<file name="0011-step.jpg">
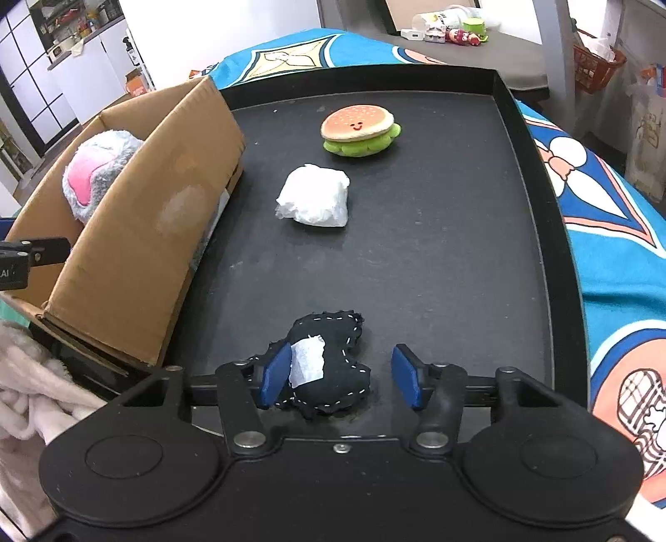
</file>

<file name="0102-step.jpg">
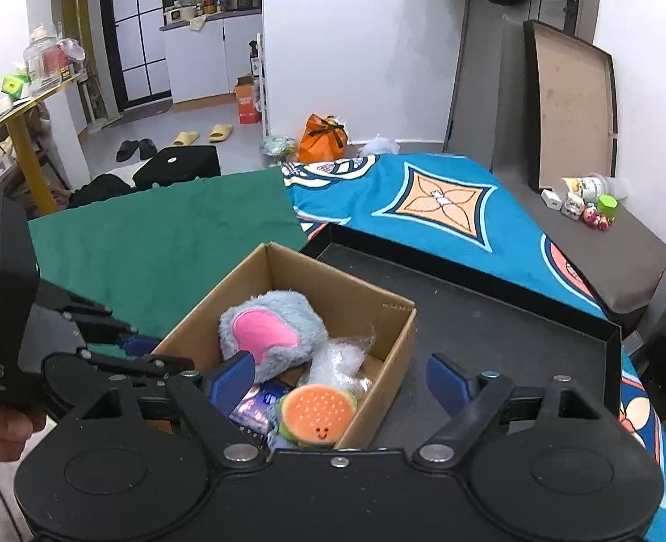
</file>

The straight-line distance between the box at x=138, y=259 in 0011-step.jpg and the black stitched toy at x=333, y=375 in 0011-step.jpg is 0.12 m.
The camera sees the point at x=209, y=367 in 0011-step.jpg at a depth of 0.17 m.
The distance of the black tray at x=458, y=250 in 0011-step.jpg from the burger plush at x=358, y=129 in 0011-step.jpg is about 0.11 m.
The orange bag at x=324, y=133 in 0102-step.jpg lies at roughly 1.29 m from the camera.
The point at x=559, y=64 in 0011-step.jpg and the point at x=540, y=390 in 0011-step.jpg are 0.49 m apart.
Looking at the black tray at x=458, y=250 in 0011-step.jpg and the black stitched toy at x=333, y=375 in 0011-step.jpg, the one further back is the black tray.
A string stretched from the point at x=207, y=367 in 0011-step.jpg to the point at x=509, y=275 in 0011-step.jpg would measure 0.19 m.
